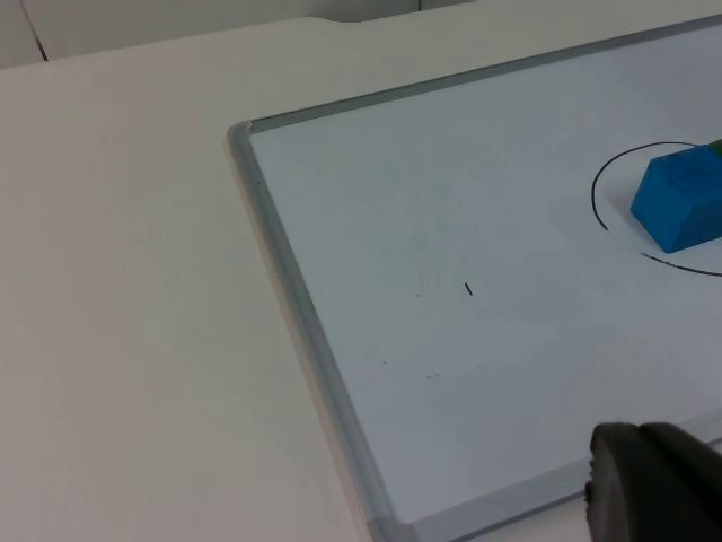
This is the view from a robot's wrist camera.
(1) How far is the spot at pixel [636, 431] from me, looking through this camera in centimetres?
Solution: I'd say 11.2 centimeters.
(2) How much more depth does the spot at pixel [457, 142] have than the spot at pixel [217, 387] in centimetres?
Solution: By about 15.1 centimeters.
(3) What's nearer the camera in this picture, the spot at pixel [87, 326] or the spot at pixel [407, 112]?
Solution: The spot at pixel [87, 326] sits closer.
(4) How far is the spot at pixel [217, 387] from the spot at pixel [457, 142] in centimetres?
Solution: approx 29.4 centimeters
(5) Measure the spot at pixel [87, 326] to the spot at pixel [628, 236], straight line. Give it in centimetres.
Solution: The distance is about 38.9 centimeters.
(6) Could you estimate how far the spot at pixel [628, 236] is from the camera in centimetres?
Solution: Around 51.5 centimeters.
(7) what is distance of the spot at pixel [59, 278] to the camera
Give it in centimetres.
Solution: I'd estimate 49.6 centimeters.
